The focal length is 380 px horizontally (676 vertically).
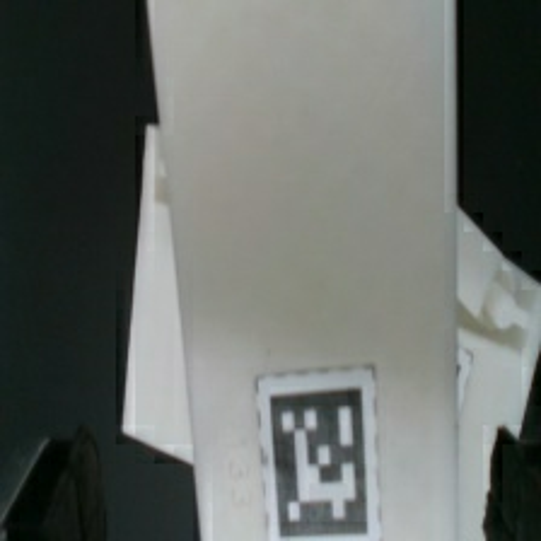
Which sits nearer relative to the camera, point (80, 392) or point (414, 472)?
point (414, 472)

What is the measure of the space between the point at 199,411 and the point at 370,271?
45mm

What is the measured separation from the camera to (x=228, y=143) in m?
0.09

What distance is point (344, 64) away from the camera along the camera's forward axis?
0.267 feet

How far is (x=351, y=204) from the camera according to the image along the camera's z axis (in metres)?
0.09

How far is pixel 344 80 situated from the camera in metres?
0.08

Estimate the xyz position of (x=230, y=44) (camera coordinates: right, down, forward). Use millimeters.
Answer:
(-10, -27, 84)

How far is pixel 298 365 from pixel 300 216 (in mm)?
20

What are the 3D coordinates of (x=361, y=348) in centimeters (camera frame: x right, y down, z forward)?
(2.0, 1.1, 8.8)

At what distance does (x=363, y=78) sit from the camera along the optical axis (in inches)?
3.20

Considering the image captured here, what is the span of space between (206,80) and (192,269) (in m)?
0.03

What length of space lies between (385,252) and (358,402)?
0.02 metres

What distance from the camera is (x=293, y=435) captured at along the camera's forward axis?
3.62 inches

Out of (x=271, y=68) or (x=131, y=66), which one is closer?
(x=271, y=68)

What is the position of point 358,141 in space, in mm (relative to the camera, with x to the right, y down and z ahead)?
(18, -15, 83)

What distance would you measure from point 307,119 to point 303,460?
45 millimetres

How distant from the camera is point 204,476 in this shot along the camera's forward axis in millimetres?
95

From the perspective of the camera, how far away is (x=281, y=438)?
0.09 meters

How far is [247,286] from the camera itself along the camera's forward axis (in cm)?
8.9
